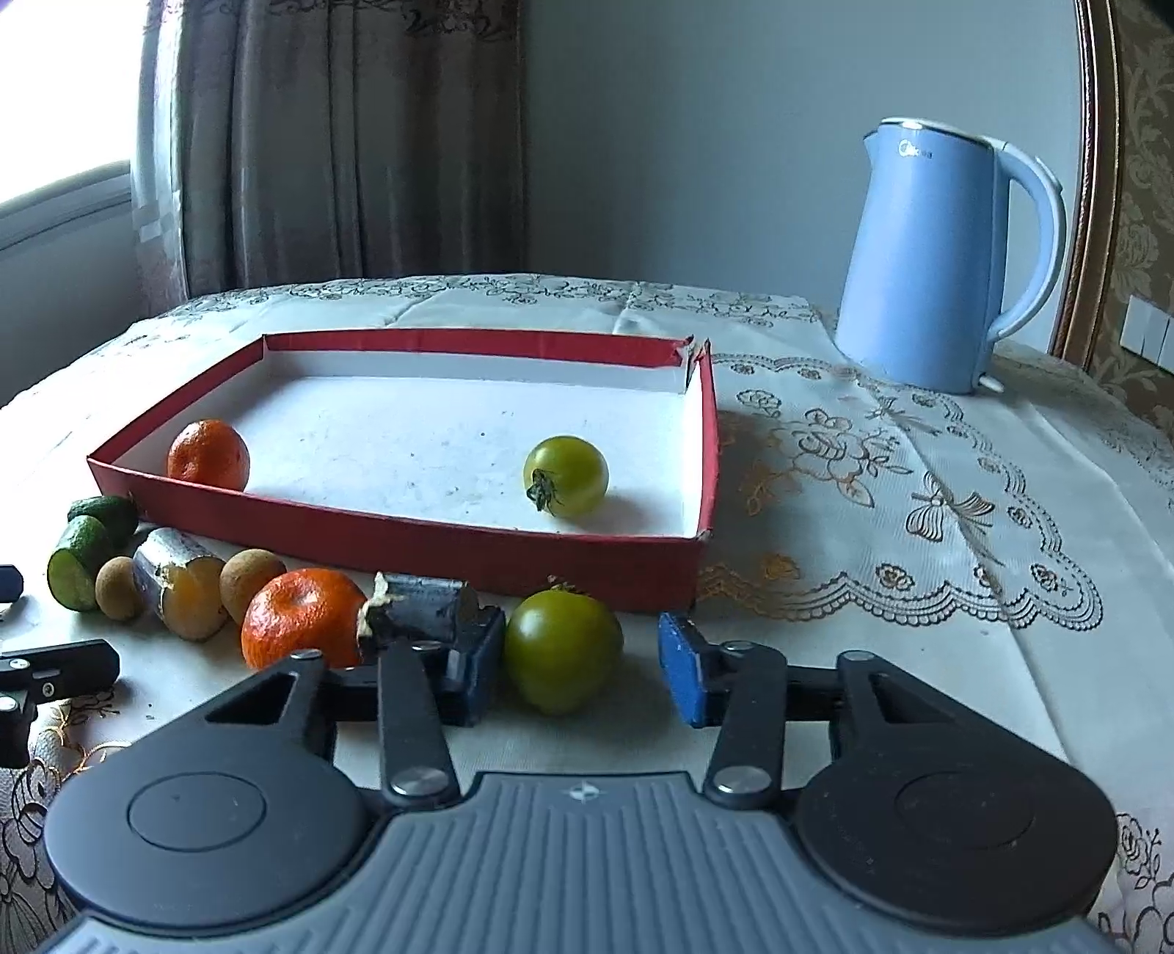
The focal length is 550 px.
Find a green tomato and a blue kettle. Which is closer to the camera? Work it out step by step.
Green tomato: at (564, 475), depth: about 21.7 cm
Blue kettle: at (923, 319), depth: about 37.4 cm
Comparison: 21.7 < 37.4
Closer to the camera: green tomato
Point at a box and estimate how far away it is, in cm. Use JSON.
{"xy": [389, 442], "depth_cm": 28.5}
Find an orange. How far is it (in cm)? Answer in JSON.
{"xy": [303, 607], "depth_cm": 14.4}
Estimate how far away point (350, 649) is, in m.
0.14
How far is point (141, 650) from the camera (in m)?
0.15
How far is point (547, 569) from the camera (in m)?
0.18
